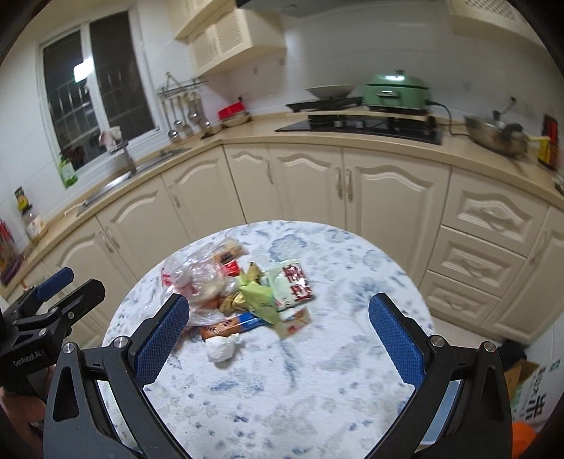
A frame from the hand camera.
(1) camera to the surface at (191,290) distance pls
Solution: around 11.4 inches
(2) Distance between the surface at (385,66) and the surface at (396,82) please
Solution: around 19.8 inches
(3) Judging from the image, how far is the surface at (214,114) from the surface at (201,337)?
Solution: around 72.9 inches
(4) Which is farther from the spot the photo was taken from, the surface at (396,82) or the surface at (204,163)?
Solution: the surface at (204,163)
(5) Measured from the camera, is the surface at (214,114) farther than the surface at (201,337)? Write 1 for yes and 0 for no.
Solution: 1
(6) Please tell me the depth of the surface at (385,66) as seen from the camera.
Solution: around 31.7 inches
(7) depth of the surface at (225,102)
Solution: around 65.6 inches
